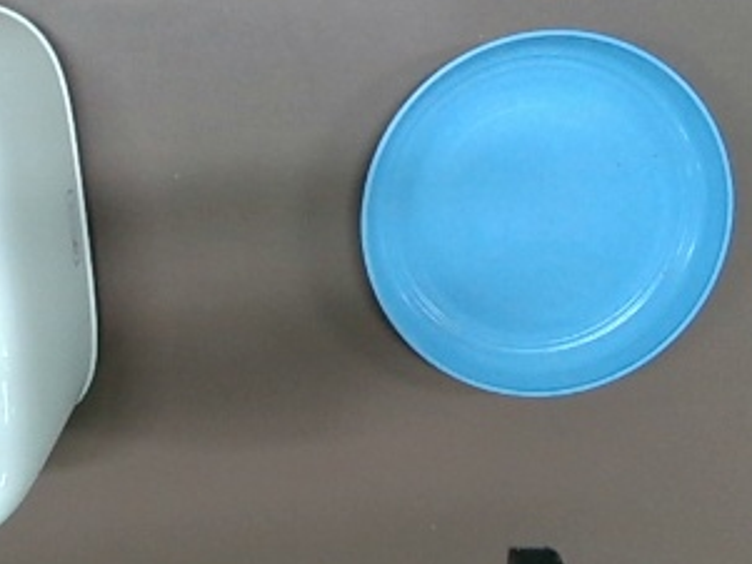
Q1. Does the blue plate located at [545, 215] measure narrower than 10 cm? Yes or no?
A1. no

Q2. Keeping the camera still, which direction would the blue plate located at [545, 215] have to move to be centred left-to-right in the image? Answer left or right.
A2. left

